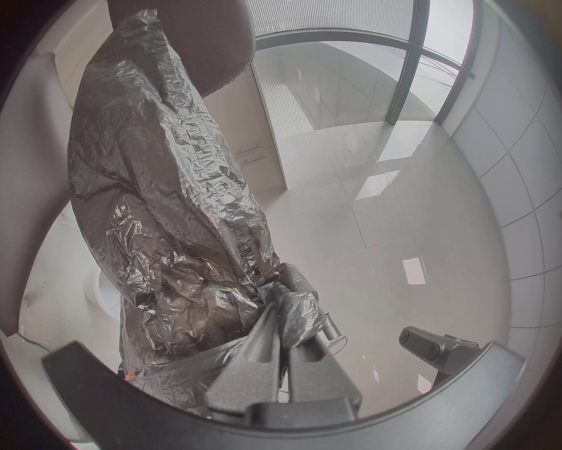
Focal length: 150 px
Estimate how far from the lens the point at [400, 298] is.
a: 47.6 inches
b: 29.6 inches
c: 123.2 inches
d: 76.6 inches
Answer: b
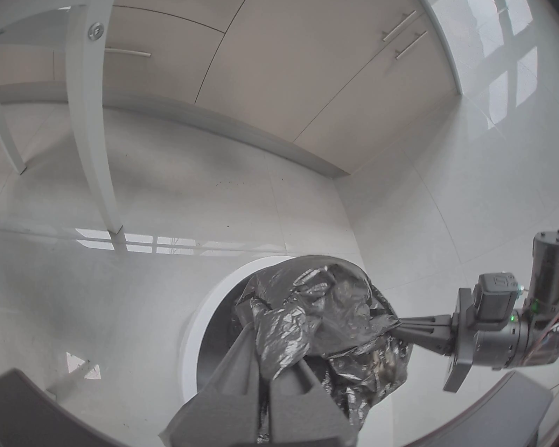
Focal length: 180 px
Estimate how far from the lens the point at [165, 164] is.
a: 17.1 inches
b: 10.3 inches
Answer: a
